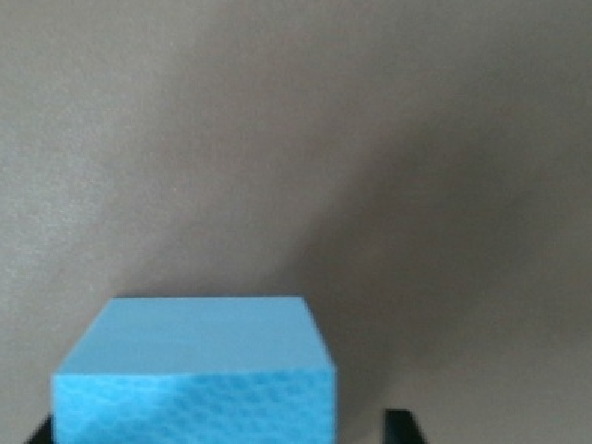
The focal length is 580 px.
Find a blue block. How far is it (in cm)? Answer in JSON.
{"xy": [194, 401], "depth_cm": 12.1}
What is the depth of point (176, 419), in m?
0.121
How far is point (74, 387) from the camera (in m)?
0.118
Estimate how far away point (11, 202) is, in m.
0.176
